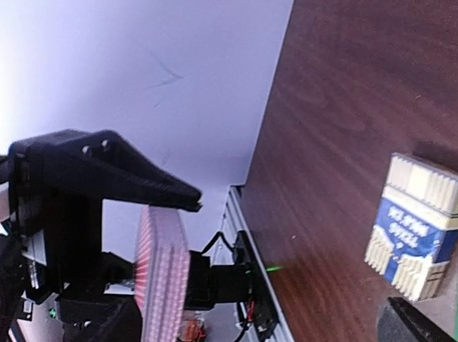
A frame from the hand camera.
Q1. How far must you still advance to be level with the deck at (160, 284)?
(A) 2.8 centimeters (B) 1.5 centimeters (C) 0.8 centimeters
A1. A

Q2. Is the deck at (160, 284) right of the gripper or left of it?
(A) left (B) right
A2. A

